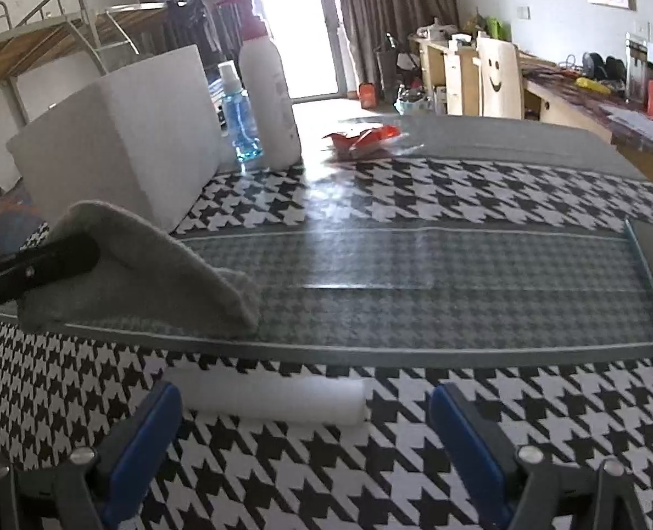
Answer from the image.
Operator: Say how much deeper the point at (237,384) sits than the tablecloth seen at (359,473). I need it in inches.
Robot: about 1.5 inches
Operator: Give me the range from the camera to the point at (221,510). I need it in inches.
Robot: about 4.2 inches
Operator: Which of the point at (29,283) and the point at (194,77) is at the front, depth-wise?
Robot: the point at (29,283)
